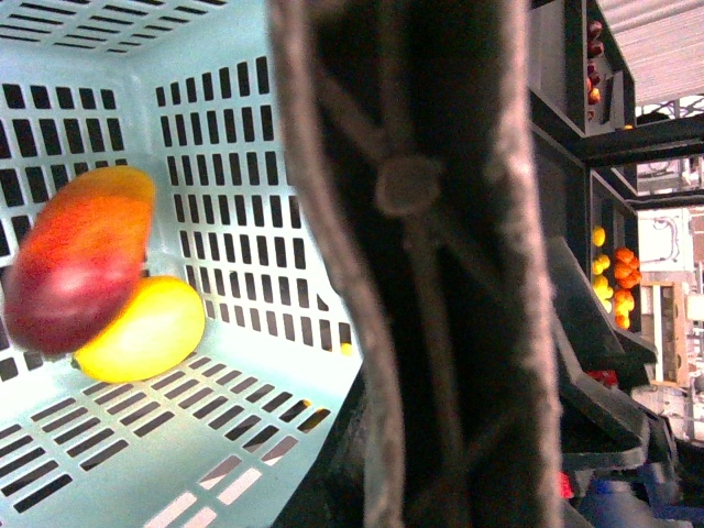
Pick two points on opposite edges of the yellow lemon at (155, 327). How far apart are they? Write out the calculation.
Real span ≈ 8.2 cm
Edge pixels: (105, 381), (193, 288)
Span in the image = √((193 − 105)² + (381 − 288)²) = 128 px
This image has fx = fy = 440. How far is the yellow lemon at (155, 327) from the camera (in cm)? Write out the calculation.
Distance from the camera = focal length × real span ÷ span in the image = 440 × 8.2 ÷ 128 = 28.2 cm
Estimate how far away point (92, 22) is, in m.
0.23
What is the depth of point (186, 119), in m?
0.29
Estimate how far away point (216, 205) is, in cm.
30.7
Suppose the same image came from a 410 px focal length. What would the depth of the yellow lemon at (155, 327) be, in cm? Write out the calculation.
Distance from the camera = focal length × real span ÷ span in the image = 410 × 8.2 ÷ 128 = 26.3 cm
